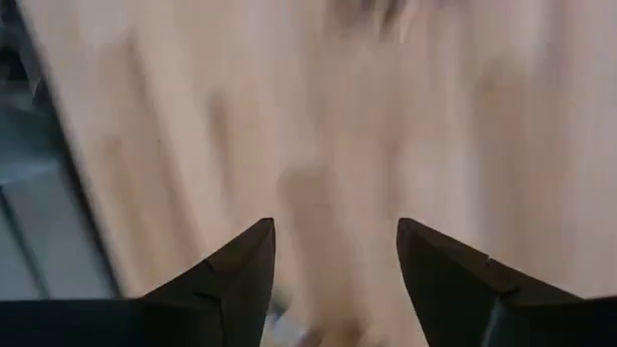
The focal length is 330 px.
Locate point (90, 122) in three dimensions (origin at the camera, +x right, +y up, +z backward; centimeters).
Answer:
(-18.8, 4.4, -28.0)

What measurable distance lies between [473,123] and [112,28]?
10.72 inches

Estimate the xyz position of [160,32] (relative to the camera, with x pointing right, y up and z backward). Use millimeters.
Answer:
(-110, 105, -243)

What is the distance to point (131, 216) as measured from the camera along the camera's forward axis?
0.296m

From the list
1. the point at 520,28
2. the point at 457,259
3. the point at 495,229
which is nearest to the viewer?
the point at 457,259

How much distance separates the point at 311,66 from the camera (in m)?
0.222

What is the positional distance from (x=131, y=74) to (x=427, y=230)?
25.7cm

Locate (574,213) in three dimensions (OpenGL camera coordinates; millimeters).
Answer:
(170, -25, -205)

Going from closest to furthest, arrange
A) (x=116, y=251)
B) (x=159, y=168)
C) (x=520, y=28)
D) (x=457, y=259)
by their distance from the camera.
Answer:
(x=457, y=259) → (x=520, y=28) → (x=159, y=168) → (x=116, y=251)

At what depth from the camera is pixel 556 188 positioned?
0.204m

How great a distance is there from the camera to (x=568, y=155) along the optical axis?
0.198 m

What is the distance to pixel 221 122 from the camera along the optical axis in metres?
0.249

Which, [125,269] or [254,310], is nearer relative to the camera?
[254,310]

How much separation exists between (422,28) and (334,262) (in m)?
0.176

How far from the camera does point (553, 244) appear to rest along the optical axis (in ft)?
0.697

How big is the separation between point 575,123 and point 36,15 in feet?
1.309

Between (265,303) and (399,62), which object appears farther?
(399,62)

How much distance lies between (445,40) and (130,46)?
0.228 m

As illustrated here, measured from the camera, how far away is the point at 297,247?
0.856 feet

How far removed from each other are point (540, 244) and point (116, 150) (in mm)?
334

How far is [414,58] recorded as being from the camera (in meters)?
0.205

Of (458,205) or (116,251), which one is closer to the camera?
(458,205)

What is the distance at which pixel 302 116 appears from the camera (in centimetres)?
23.3
